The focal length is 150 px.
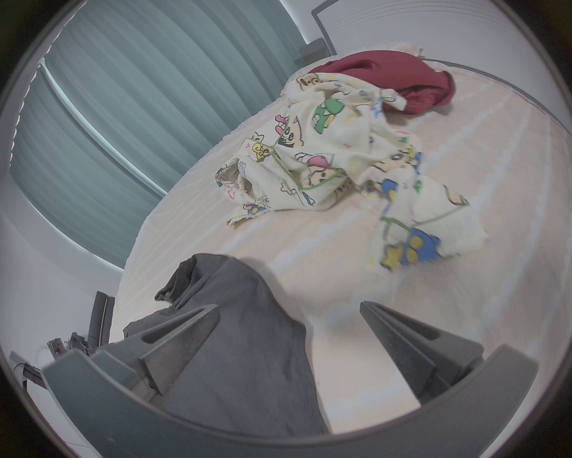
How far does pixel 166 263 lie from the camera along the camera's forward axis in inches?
13.66

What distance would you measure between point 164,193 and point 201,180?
106.9 centimetres

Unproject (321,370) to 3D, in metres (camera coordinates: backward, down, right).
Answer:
(-0.098, 0.117, 0.030)

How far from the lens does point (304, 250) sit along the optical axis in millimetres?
167

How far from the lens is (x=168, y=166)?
3.621ft

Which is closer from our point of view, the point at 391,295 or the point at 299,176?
the point at 391,295

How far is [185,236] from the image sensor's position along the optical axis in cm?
35.7

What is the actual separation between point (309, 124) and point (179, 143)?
1.386 metres

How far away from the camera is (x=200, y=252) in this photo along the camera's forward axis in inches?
10.79

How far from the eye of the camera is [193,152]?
1.119m

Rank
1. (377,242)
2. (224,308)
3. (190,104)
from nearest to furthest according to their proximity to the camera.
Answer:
1. (377,242)
2. (224,308)
3. (190,104)

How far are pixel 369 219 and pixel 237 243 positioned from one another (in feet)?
0.601

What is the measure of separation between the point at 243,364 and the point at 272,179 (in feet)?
0.719

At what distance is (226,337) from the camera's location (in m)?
0.149

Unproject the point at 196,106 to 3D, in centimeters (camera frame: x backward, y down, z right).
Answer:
(-89.0, -94.3, -68.4)

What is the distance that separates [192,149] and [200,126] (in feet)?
0.665

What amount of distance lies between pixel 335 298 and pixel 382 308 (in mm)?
54

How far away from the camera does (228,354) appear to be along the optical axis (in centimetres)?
13.8

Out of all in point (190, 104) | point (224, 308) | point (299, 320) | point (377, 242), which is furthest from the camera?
point (190, 104)

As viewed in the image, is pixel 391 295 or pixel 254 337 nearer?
pixel 391 295

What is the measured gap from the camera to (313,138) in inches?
6.18

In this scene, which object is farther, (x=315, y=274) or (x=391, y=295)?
(x=315, y=274)

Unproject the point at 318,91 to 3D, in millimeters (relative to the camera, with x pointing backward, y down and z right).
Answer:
(-163, -185, 44)
